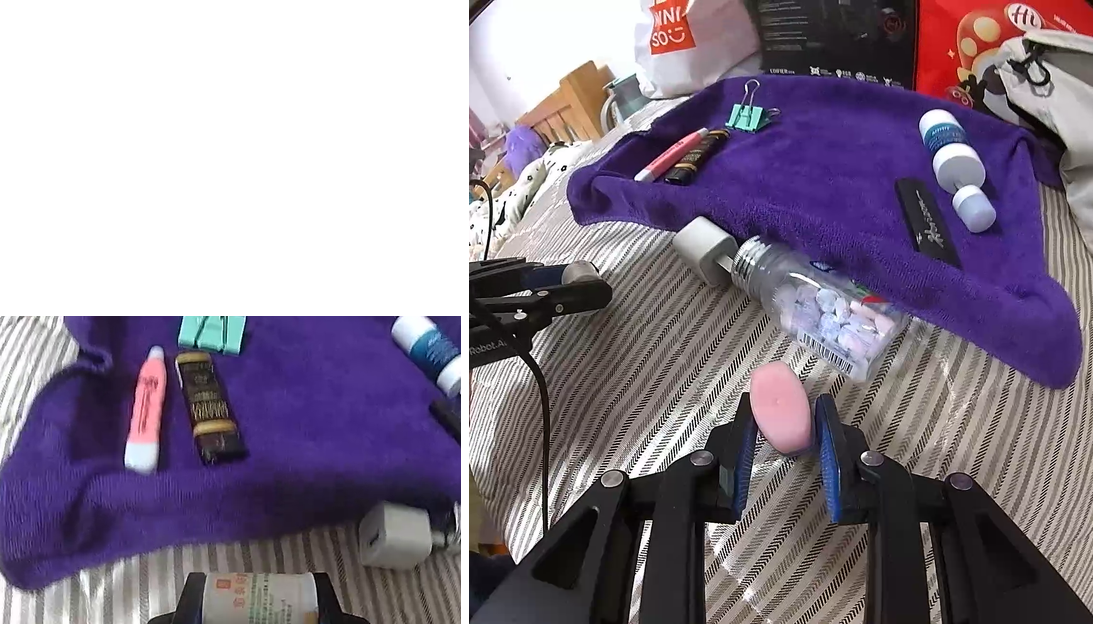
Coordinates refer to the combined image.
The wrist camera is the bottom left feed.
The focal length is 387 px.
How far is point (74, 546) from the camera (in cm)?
14.3
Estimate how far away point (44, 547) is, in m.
0.13
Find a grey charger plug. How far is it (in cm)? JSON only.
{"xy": [393, 535], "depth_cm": 17.5}
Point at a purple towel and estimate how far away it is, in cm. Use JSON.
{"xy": [314, 402], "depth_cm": 24.3}
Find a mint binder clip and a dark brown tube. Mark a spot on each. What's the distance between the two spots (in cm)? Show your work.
Mint binder clip: pixel (214, 326), depth ≈ 23.9 cm
Dark brown tube: pixel (210, 408), depth ≈ 20.5 cm
Offset across the image ≈ 6.3 cm
Depth offset = 23.9 - 20.5 = 3.4 cm
Distance = sqrt(offset across the image^2 + depth offset^2) = sqrt(6.3^2 + 3.4^2) = 7.2 cm
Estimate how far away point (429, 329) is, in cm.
28.0
